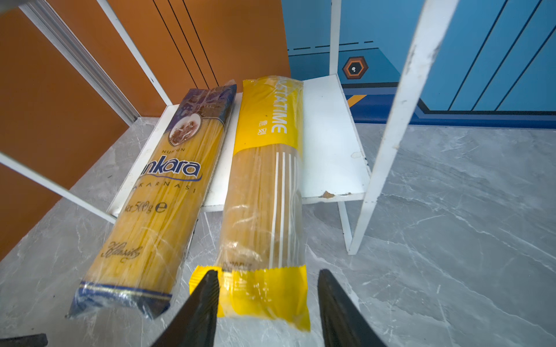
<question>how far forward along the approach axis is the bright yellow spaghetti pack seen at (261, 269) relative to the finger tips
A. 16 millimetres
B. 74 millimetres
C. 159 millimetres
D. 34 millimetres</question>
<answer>A</answer>
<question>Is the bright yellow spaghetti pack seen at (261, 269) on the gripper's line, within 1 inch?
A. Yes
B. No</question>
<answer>A</answer>
